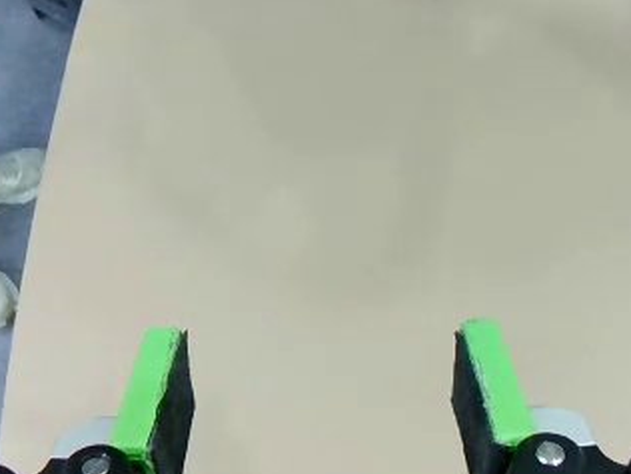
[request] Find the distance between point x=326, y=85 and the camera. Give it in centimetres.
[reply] 51.2
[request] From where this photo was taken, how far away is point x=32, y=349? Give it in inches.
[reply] 19.3
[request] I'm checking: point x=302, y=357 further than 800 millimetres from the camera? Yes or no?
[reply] No
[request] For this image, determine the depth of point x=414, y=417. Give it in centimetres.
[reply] 43.5
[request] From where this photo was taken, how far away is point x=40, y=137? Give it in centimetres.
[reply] 160.1
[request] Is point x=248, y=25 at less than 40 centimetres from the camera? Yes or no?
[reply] No
